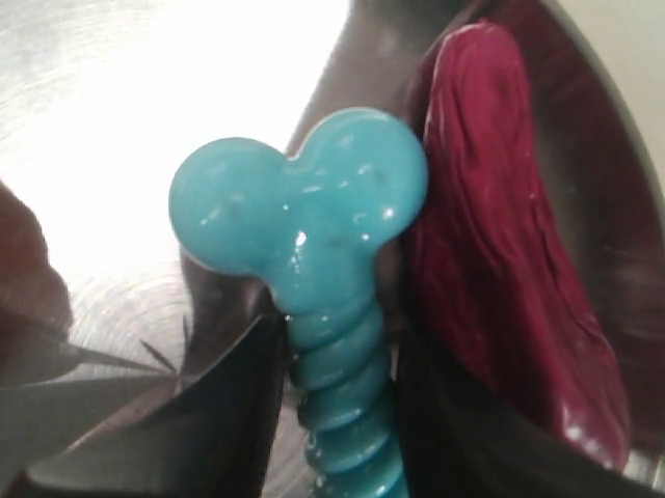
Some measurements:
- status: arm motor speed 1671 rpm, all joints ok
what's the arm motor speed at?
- 1671 rpm
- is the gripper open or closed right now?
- it's partly open, with its two fingers on either side of something.
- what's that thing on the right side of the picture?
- it's a long, wrinkled, shiny dark red object, maybe a pepper or some toy food.
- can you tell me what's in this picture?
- a shiny teal toy bone with a twisted shaft sits between dark gripper fingers in a metal container, next to a wrinkled dark red object.
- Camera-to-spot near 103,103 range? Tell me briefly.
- Roughly 12.6 centimetres.
